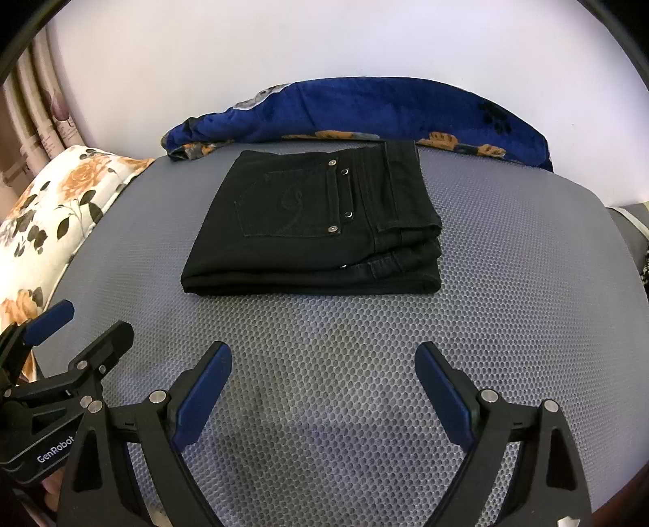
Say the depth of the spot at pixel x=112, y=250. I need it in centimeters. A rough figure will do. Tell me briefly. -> From where the picture was taken, the spot at pixel x=112, y=250 is about 32 cm away.
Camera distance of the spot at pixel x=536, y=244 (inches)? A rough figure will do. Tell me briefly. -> From where the picture was taken, the spot at pixel x=536, y=244 is about 9 in away.
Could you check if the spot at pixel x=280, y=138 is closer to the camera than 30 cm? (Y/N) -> N
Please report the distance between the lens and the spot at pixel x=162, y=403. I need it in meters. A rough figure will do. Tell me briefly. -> Relative to the camera, the spot at pixel x=162, y=403 sits at a depth of 0.06 m.
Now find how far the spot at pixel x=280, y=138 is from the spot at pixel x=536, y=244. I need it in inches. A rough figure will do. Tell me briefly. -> The spot at pixel x=536, y=244 and the spot at pixel x=280, y=138 are 18 in apart.
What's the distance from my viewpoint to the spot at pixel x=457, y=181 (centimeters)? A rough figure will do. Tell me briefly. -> The range from the camera to the spot at pixel x=457, y=181 is 32 cm.
